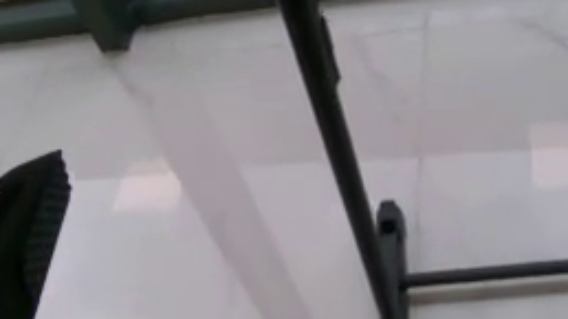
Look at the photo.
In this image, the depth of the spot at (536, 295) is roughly 963 mm.
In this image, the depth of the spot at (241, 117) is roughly 1335 mm.
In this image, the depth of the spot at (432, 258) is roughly 1037 mm.
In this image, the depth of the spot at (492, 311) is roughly 964 mm.
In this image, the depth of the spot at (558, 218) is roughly 1026 mm.
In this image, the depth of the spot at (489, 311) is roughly 965 mm.
